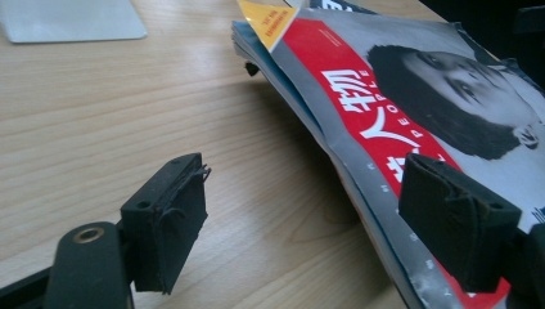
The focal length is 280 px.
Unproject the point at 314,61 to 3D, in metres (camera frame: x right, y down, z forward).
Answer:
(0.025, -0.056, 0.166)

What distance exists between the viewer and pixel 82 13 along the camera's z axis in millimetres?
212

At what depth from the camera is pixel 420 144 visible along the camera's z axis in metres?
0.143

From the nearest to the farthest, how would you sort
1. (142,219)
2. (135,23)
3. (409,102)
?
(142,219)
(409,102)
(135,23)

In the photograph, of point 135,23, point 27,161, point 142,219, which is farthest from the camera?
point 135,23

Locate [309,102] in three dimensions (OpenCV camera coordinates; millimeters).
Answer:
(19, -27, 147)

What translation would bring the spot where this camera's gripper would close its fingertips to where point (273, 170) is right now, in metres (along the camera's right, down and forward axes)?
(-0.009, 0.003, 0.068)

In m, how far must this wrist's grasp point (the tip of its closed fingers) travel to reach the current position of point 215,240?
0.061

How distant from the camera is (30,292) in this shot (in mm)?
55

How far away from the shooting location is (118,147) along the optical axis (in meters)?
0.157

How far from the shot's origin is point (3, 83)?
0.158 meters

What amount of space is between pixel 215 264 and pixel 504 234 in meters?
0.115

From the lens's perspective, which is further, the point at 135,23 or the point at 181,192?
the point at 135,23

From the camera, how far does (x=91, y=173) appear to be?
0.144 metres

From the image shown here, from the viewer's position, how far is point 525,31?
1.001 ft

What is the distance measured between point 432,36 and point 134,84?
0.834ft

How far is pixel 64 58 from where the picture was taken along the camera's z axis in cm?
18.3

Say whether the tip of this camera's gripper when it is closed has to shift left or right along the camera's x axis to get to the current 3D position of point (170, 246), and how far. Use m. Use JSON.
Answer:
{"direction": "left", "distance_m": 0.035}

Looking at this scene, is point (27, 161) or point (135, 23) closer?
point (27, 161)

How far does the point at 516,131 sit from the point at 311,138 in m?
0.137

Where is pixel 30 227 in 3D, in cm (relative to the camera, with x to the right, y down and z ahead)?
(-10.7, 3.2, 12.2)

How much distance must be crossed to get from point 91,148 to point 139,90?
5.3cm

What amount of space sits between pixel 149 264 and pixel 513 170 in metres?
0.193

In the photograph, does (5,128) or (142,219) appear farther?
(5,128)

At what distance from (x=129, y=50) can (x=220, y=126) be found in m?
0.093

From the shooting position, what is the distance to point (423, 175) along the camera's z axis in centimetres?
8.4

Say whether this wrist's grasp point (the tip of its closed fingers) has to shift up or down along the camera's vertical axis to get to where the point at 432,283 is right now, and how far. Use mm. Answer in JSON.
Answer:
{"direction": "down", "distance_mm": 36}
